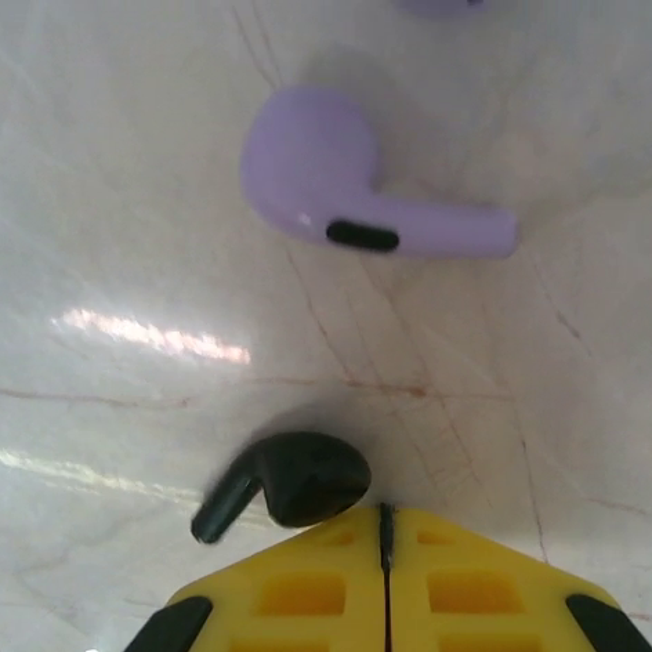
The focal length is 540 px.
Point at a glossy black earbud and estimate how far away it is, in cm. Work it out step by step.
Location: (311, 475)
Endpoints: (269, 437), (285, 525)
Apparent span = √((285 - 269)² + (525 - 437)²) = 89 px
Actual span ≈ 1.4 cm
Depth = focal length · actual span / apparent span = 540 · 1.4 / 89 = 8.5 cm
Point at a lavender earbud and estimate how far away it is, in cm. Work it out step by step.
Location: (308, 162)
Endpoints: (255, 123), (445, 256)
Apparent span = √((445 - 255)² + (256 - 123)²) = 232 px
Actual span ≈ 2.7 cm
Depth = focal length · actual span / apparent span = 540 · 2.7 / 232 = 6.3 cm
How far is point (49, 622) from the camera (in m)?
0.110
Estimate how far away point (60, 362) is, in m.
0.081
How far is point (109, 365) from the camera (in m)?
0.081
